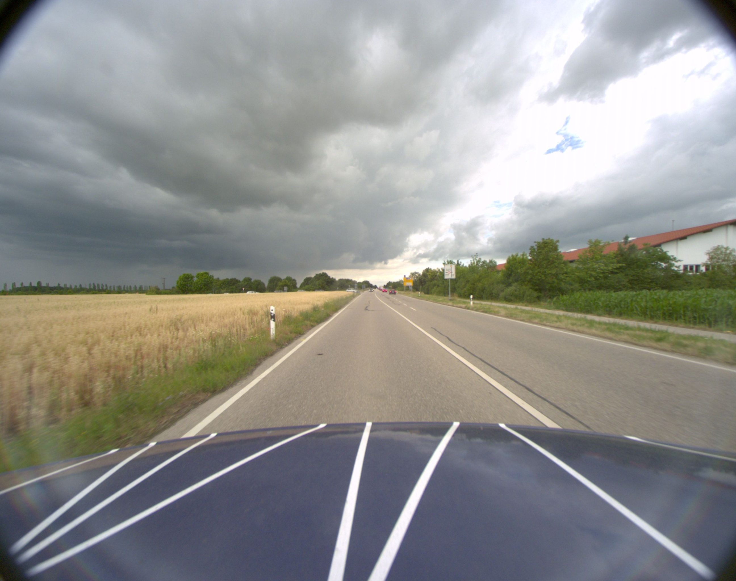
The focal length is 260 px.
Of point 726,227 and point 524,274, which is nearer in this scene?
point 524,274

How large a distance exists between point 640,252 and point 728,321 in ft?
81.1

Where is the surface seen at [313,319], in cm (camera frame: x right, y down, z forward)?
(-282, 131, 1305)

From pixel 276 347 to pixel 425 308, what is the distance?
48.3ft

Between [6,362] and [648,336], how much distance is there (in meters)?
14.4

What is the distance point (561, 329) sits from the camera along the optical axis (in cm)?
947

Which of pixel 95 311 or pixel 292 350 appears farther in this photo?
pixel 95 311

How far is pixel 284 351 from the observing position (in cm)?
727

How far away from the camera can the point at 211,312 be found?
9.90 m

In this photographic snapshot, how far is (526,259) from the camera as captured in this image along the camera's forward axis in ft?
102

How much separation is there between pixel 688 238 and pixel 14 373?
5599cm

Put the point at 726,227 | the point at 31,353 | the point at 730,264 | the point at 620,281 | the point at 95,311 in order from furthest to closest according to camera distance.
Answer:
the point at 726,227 > the point at 730,264 > the point at 620,281 > the point at 95,311 > the point at 31,353

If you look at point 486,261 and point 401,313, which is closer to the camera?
point 401,313

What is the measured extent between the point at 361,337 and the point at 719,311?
14.0m

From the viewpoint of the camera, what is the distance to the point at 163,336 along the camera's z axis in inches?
257

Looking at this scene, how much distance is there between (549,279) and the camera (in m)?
28.9

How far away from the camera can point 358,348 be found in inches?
285

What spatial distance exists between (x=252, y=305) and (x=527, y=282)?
94.6ft

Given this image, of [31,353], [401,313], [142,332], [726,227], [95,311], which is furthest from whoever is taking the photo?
[726,227]

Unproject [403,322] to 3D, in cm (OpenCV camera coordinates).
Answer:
(161, 138, 1208)

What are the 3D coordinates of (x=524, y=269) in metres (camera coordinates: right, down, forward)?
(16.15, -2.44, 26.95)

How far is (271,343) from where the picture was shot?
723 cm

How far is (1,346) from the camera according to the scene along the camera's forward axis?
411cm
